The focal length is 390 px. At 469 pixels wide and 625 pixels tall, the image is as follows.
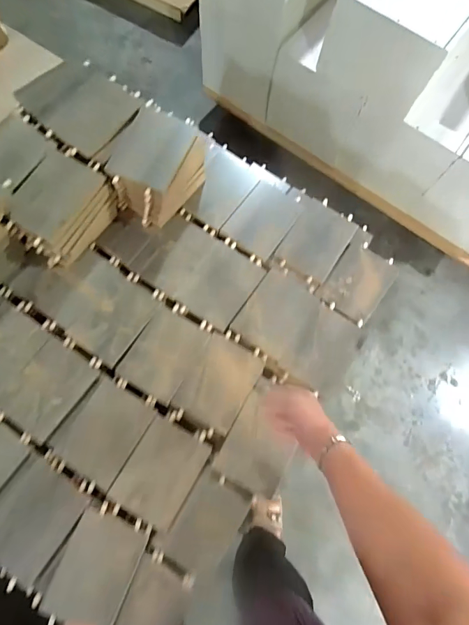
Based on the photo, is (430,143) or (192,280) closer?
(192,280)

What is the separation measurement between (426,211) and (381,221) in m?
0.171

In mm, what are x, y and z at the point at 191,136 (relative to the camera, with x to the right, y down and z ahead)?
(-83, -341, 751)

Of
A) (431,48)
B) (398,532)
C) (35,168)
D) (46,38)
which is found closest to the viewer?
(398,532)

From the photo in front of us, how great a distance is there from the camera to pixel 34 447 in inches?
27.35

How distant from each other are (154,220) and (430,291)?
1070mm

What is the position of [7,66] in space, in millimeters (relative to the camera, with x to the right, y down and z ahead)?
(-801, -867, 1369)

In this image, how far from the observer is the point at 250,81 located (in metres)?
1.277

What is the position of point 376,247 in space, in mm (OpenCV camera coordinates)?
(532, -244, 1455)

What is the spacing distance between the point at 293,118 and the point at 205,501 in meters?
1.192

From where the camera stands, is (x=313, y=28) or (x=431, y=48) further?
(x=313, y=28)

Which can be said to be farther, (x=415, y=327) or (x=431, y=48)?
(x=415, y=327)

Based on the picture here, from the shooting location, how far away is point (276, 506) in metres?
1.106

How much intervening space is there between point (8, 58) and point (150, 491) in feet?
5.059

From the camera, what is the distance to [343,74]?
108.3 centimetres

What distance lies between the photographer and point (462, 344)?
1366 mm

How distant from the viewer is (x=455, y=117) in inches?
42.55

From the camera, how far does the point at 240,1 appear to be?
1053 millimetres

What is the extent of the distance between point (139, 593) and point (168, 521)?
4.54 inches

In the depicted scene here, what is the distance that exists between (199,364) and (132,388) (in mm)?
131

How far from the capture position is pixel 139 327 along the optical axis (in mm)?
748

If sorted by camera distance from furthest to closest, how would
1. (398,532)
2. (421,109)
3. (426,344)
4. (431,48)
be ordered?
(426,344) → (421,109) → (431,48) → (398,532)

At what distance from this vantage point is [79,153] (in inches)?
28.52
